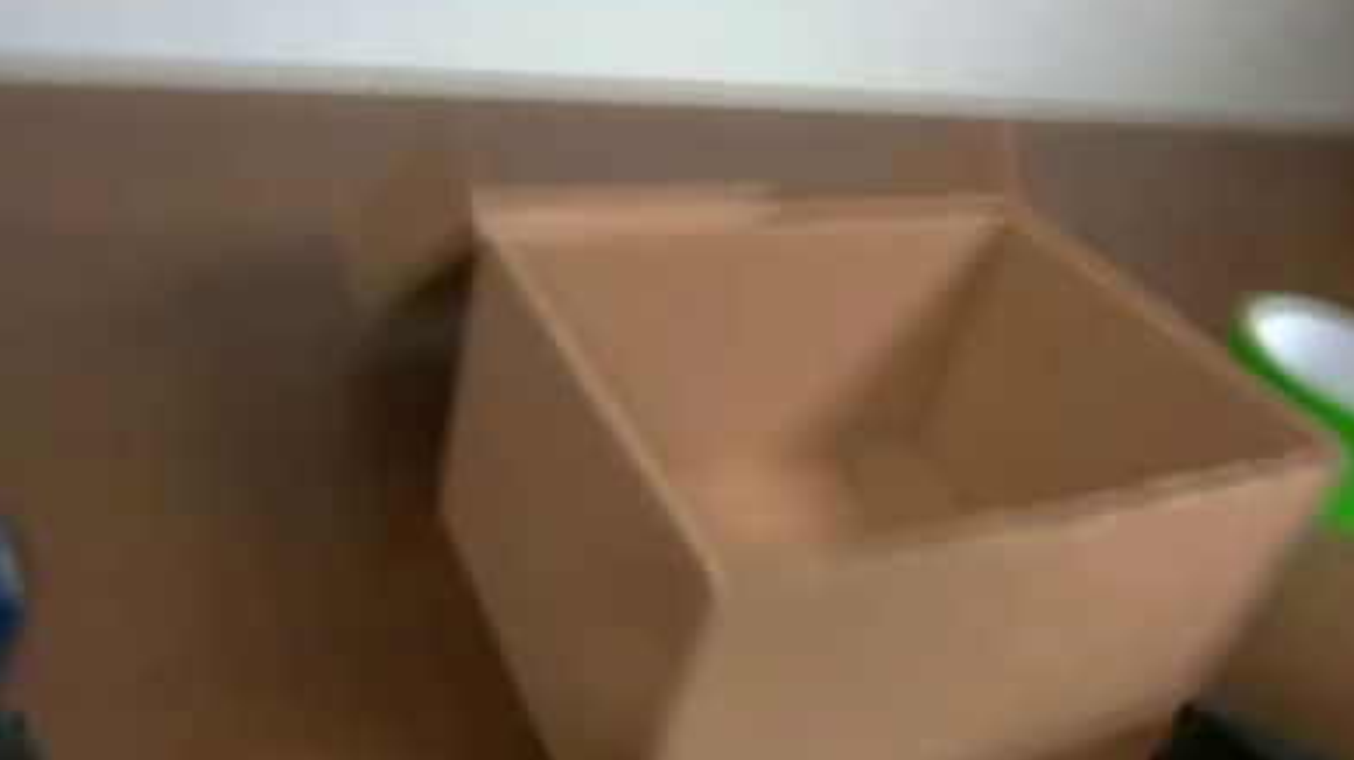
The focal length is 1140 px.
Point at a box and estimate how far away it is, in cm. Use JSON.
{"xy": [879, 499], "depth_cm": 39.8}
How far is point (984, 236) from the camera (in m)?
0.381
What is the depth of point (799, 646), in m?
0.231
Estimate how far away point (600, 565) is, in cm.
25.0
